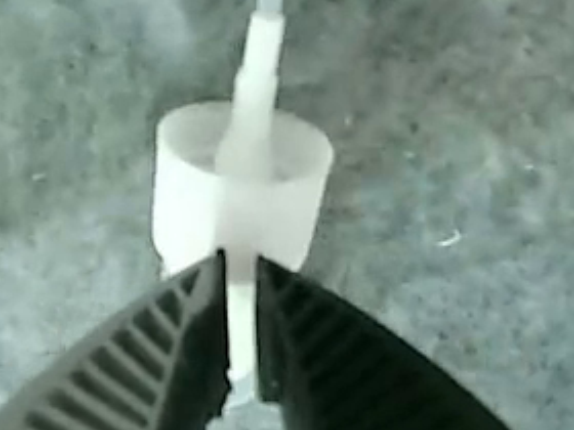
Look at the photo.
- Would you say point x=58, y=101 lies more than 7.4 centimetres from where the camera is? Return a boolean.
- true
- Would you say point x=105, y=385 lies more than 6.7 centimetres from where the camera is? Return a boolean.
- true
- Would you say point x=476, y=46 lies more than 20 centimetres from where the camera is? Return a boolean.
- false
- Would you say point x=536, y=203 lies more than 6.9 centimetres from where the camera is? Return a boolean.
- true
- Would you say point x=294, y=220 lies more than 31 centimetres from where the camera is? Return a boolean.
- false
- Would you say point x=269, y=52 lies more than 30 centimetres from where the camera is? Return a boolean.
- false
